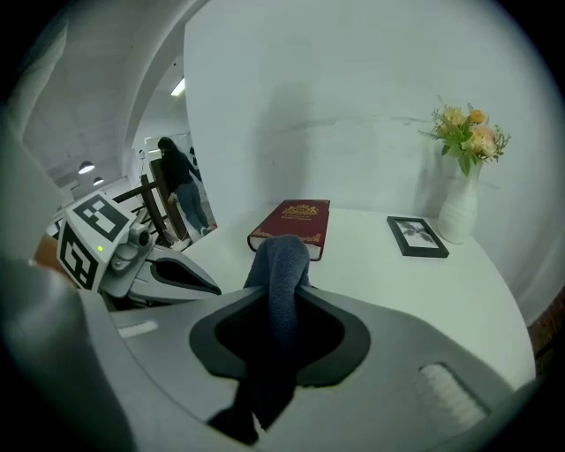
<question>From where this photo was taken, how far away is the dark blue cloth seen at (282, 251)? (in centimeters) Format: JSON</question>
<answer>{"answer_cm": 11.1}</answer>
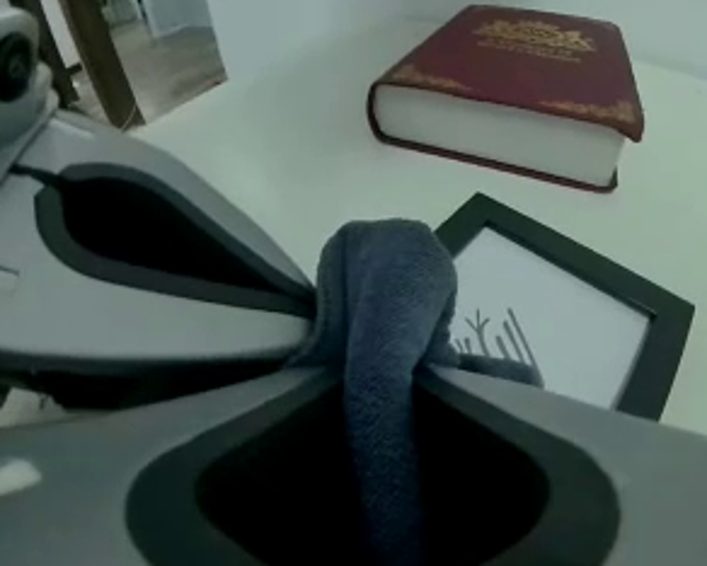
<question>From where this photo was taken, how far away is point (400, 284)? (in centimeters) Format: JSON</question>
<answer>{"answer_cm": 11.0}</answer>
